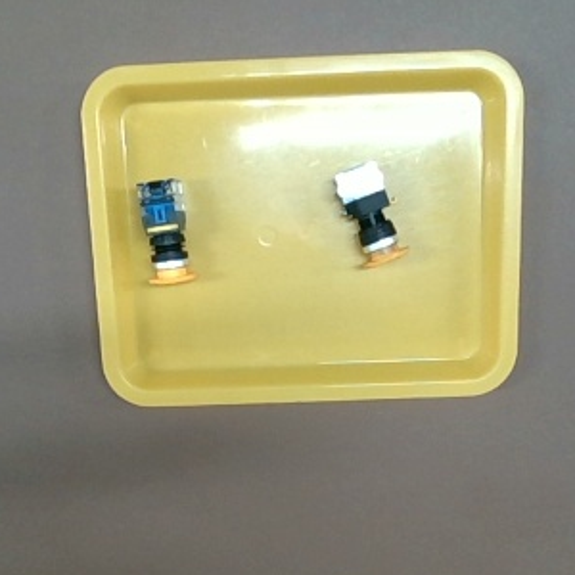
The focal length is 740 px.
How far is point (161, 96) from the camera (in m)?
0.576
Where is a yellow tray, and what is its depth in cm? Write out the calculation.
Location: (115, 370)
Endpoints: (91, 238), (520, 221)
Size in pixels = √((520 − 91)² + (238 − 221)²) = 429 px
Real size ≈ 33.4 cm
Distance = focal length × real size / size in pixels = 740 × 33.4 / 429 = 57.6 cm
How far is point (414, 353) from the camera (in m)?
0.619
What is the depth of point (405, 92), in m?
0.576
